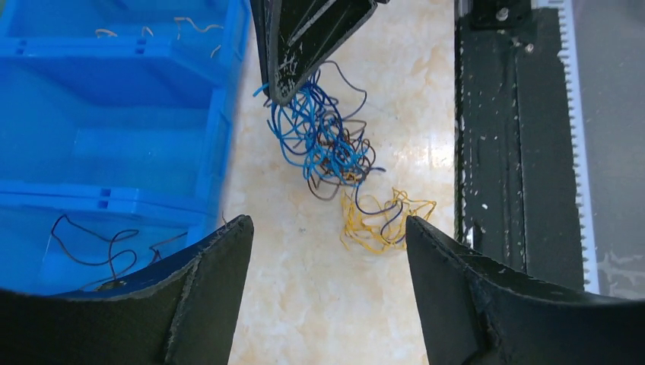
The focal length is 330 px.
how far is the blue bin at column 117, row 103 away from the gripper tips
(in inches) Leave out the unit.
16.1
